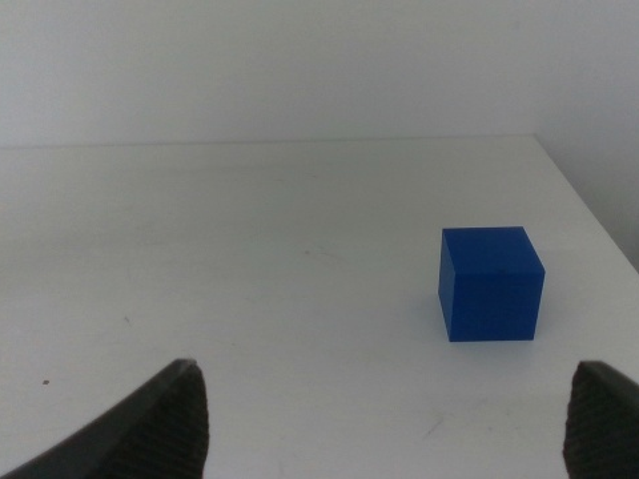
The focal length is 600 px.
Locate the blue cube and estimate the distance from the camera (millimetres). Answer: column 490, row 284, 336 mm
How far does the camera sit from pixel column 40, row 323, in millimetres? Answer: 397 mm
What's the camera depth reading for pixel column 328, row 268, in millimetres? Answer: 436 mm
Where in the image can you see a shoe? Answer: There isn't a shoe in this view.
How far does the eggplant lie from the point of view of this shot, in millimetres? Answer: I can't see the eggplant here.
